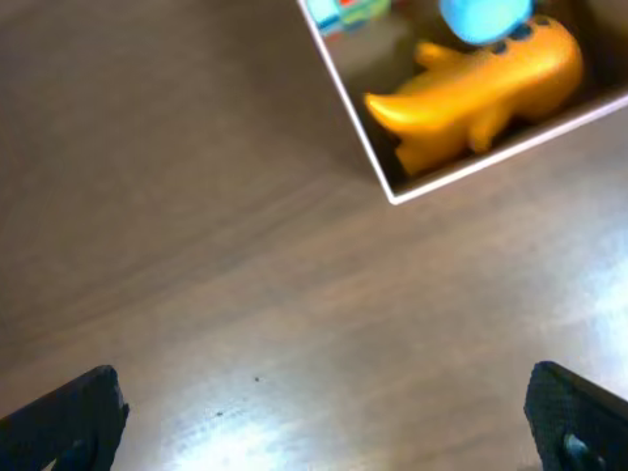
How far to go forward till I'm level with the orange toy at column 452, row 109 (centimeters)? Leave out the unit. 21.9
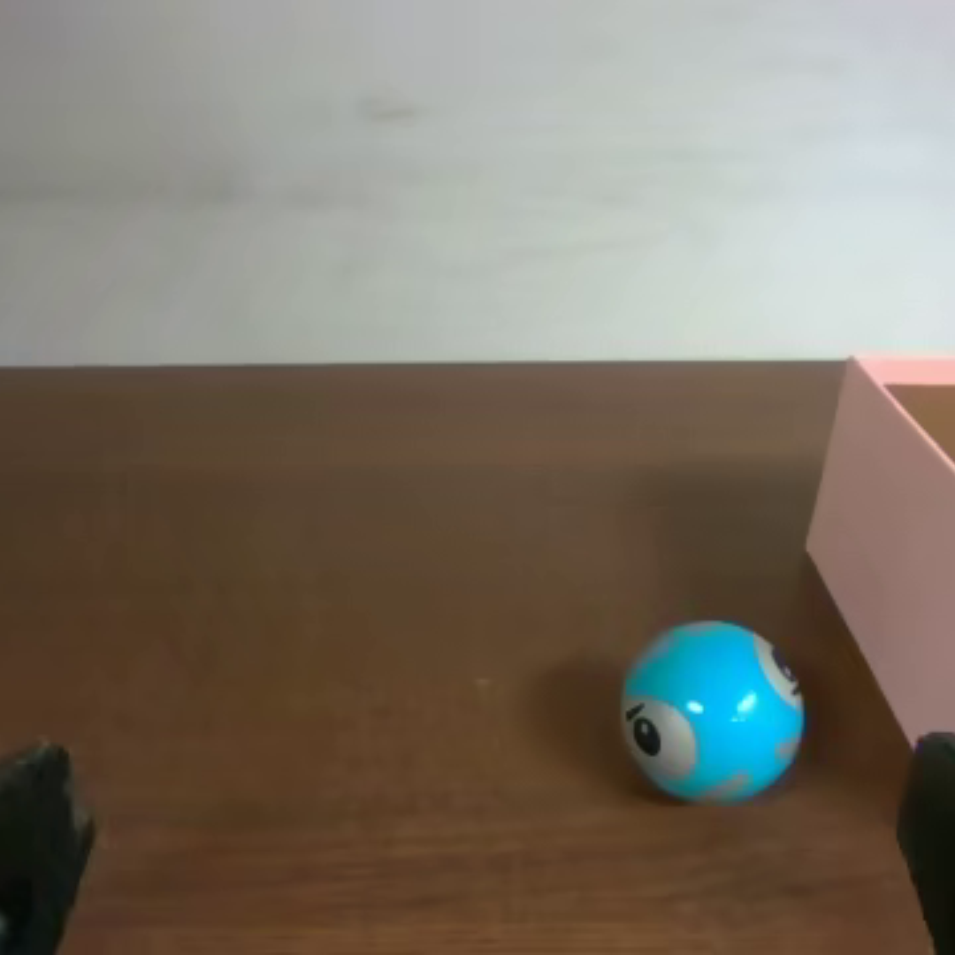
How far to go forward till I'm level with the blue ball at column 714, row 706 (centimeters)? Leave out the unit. 13.6
